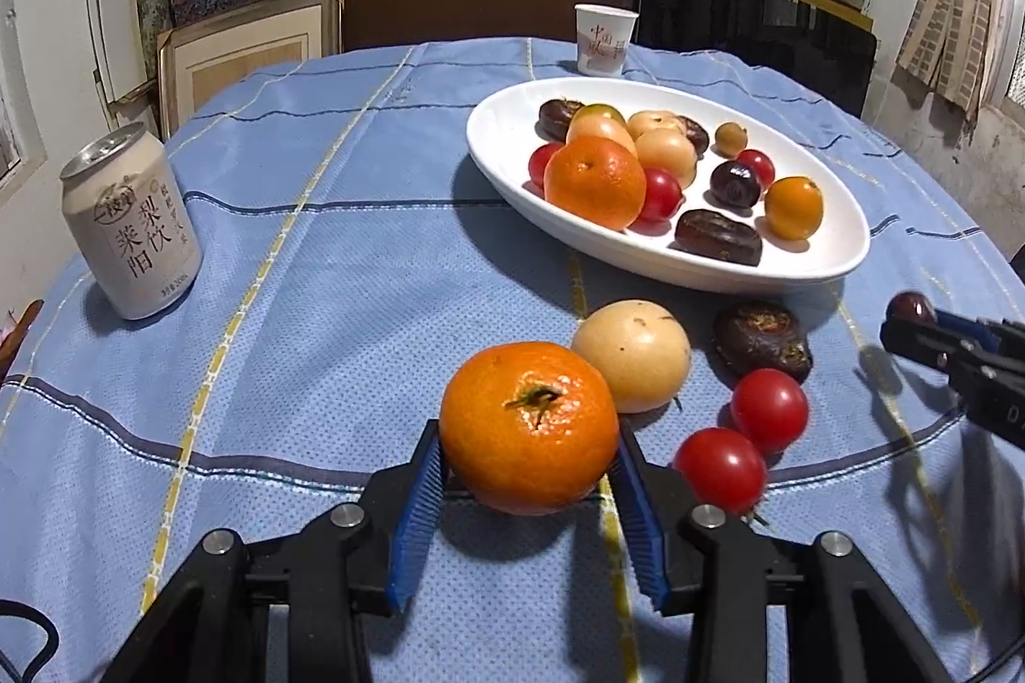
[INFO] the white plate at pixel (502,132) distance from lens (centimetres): 25.9
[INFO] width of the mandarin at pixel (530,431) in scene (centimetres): 4.1
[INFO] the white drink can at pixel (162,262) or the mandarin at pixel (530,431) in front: mandarin
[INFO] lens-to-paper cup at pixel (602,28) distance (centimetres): 40.2
